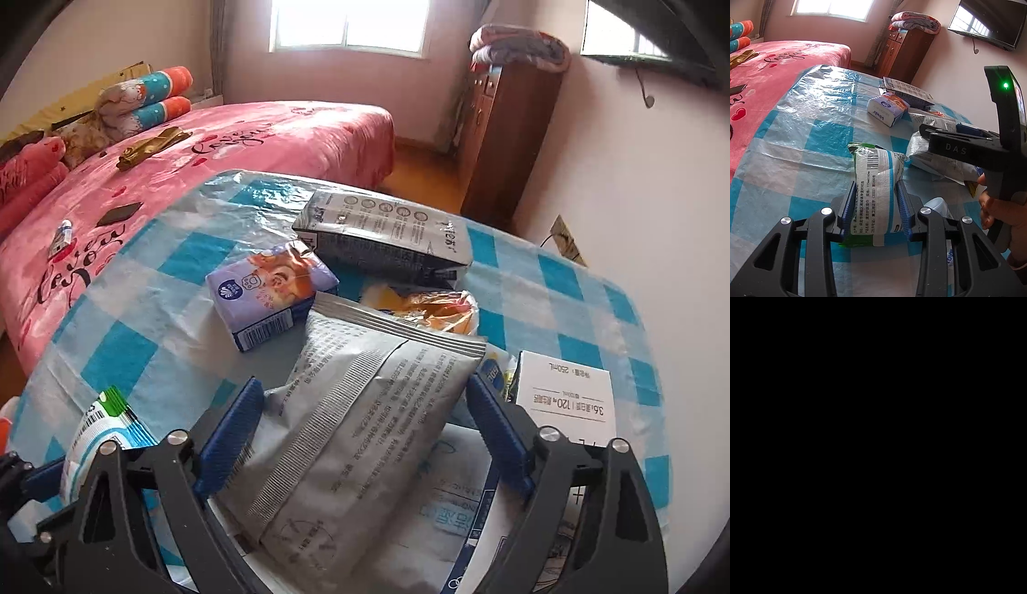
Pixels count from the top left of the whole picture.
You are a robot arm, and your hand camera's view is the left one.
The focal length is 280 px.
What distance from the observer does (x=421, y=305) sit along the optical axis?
0.17 meters

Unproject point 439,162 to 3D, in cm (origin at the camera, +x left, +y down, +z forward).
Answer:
(-57.7, -113.2, 201.4)

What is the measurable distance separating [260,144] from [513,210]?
134.4cm

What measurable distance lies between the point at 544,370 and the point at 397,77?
2552 millimetres

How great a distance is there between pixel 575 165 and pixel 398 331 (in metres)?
1.13

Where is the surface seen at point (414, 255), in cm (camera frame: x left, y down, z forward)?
(-3.3, -3.3, 19.0)

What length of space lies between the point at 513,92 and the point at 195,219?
4.624ft

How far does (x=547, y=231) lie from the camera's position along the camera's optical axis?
972 mm

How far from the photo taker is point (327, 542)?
0.07 meters

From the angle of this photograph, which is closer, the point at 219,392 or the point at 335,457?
the point at 335,457

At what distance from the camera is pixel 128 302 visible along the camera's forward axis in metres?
0.16

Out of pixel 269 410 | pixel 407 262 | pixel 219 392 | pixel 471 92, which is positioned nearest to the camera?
pixel 269 410

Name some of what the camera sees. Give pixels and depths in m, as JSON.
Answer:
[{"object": "tissue pack", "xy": [269, 293], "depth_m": 0.156}, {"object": "table", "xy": [570, 293], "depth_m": 0.238}, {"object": "grey foil bag", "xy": [366, 412], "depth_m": 0.099}, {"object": "white box", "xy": [564, 393], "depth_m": 0.091}, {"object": "pink bed", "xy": [229, 137], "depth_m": 0.731}, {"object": "dark grey pouch", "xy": [388, 237], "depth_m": 0.194}]

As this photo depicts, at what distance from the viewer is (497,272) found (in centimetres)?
23.9

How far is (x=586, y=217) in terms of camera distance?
689 mm

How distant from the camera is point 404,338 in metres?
0.12

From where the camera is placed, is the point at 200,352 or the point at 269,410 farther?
the point at 200,352

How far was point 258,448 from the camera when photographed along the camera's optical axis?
9.2cm
